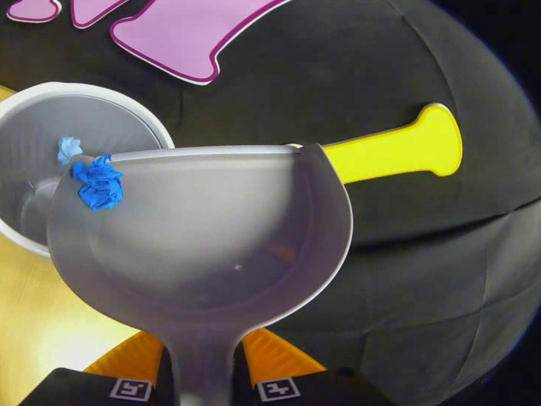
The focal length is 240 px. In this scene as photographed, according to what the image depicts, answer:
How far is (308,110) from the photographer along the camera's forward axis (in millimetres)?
266

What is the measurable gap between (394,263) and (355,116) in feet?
1.475

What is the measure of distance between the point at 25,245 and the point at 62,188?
63 mm

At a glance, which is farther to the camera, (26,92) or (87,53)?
(87,53)

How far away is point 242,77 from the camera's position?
233 millimetres

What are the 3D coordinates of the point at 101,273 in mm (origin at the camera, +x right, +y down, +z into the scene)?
(-110, 54, 122)

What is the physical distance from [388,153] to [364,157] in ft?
0.124

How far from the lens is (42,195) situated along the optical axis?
26.7 centimetres

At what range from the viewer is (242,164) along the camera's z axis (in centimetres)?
18.8

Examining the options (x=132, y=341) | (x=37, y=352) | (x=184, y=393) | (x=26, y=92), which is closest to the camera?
(x=184, y=393)

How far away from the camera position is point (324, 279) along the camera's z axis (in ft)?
0.426

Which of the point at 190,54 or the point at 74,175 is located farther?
the point at 190,54

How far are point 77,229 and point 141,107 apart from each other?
0.669ft

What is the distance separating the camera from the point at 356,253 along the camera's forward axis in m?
0.572

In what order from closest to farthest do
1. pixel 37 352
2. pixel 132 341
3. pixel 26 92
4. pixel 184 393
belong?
pixel 184 393, pixel 132 341, pixel 26 92, pixel 37 352

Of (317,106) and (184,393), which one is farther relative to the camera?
(317,106)

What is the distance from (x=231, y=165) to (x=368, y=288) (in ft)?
1.820

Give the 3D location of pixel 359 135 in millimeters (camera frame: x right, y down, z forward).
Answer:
(120, -97, 282)

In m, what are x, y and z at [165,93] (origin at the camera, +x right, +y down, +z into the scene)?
(-0.127, -0.170, 0.263)

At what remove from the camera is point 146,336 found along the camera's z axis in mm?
92

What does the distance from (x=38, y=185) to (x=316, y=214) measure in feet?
1.409

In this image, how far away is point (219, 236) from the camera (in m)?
0.166

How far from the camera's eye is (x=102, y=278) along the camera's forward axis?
11.8cm
